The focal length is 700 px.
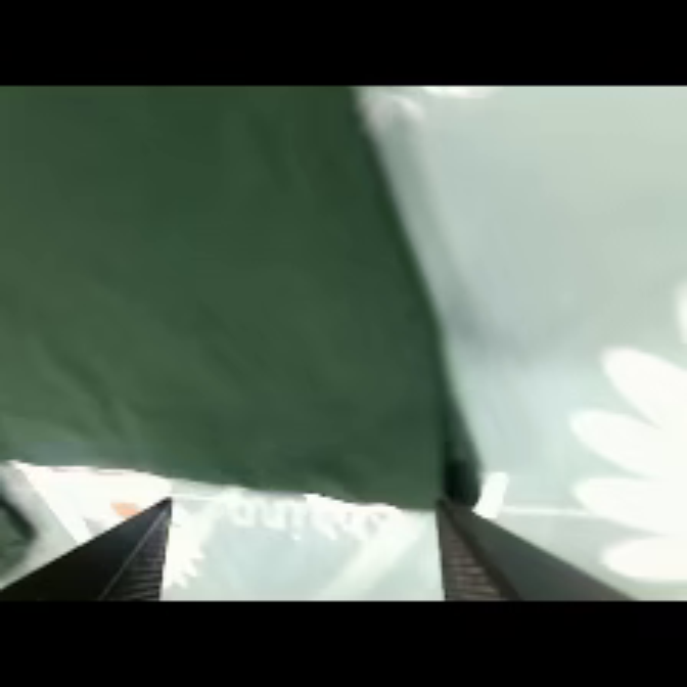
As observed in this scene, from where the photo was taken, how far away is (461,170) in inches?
6.75

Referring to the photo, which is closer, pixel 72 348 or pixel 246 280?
pixel 246 280

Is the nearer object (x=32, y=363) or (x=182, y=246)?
(x=182, y=246)

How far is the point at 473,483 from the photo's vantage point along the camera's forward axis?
0.23 meters

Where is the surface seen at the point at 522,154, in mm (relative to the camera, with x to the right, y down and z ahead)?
(51, -52, 161)

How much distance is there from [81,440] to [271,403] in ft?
0.46

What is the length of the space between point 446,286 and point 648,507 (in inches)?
3.17

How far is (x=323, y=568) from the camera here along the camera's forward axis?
12.23 inches

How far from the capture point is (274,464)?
28.7cm

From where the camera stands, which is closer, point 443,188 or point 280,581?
point 443,188

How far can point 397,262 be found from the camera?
0.20 m

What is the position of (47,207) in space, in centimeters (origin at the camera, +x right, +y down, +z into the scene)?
(-9.8, -6.8, 27.5)

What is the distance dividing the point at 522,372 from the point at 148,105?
13.8 centimetres

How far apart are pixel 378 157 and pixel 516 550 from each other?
10.3cm

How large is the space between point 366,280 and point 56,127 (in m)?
0.13

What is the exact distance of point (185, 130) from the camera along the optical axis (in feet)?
0.70

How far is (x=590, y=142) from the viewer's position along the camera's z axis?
5.91 inches

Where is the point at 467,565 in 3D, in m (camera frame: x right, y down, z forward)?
(0.041, 0.045, 0.172)

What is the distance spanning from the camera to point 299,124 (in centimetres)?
19.1

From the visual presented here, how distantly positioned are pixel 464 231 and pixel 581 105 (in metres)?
0.04

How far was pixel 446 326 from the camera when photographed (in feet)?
0.65
